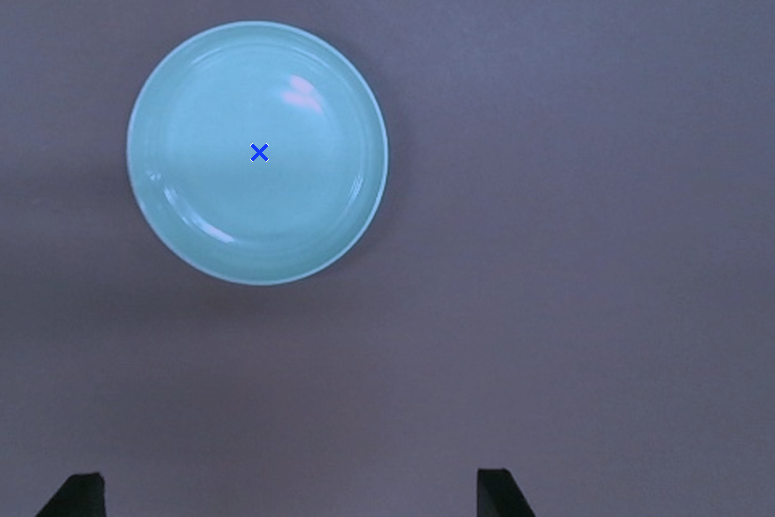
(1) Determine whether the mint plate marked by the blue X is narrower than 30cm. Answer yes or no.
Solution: Yes.
